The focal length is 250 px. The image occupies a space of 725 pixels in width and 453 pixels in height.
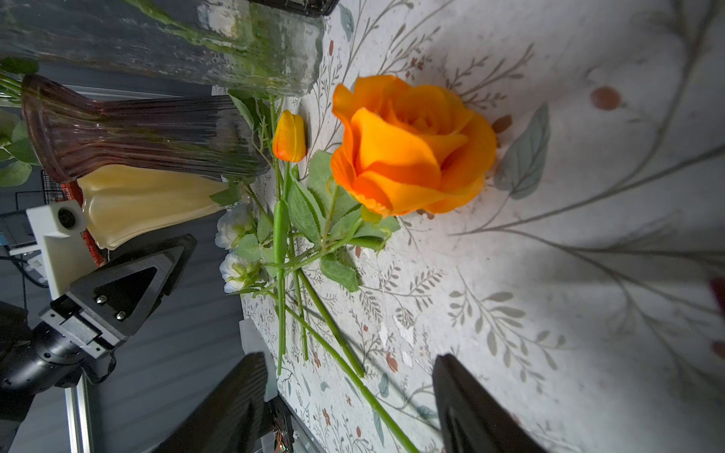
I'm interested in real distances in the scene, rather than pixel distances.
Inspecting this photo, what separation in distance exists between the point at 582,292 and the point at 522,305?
2.2cm

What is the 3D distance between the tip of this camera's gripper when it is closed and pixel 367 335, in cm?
12.2

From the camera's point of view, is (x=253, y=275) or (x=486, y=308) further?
(x=253, y=275)

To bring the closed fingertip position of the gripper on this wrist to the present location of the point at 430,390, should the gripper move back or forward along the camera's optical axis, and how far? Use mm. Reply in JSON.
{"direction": "forward", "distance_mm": 63}

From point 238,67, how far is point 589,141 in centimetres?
22.1

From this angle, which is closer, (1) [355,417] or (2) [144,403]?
(1) [355,417]

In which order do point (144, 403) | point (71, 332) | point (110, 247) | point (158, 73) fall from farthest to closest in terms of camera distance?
point (144, 403) > point (110, 247) > point (71, 332) > point (158, 73)

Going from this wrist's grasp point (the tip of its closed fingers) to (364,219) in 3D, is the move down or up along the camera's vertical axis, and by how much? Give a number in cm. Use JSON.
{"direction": "up", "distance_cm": 5.2}

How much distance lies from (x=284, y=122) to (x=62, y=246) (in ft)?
0.758

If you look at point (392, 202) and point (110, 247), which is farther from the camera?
point (110, 247)

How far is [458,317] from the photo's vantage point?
135mm

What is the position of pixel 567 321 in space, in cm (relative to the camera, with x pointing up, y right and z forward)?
(-3.5, 8.1, 9.5)

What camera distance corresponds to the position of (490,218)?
0.375 feet

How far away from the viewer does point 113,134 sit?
269mm

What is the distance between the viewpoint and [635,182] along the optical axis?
0.077 m

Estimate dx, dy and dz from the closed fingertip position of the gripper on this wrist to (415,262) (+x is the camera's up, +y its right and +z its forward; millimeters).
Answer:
(27, 38, 61)

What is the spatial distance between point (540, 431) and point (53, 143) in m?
0.404

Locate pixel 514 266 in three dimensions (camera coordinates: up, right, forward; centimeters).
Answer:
(-1.8, 6.9, 10.8)

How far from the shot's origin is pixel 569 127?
0.088 metres

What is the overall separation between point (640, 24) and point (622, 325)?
85 millimetres

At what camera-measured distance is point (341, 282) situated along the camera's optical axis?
22.3 centimetres

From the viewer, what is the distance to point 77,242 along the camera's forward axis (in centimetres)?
25.1

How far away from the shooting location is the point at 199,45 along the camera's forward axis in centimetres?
18.0

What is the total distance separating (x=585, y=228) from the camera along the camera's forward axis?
0.088 m

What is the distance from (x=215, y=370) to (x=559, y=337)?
86.8 centimetres

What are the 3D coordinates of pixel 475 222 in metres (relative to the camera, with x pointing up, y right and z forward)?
(0.000, 0.059, 0.120)

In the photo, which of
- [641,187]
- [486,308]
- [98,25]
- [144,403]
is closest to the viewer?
[641,187]
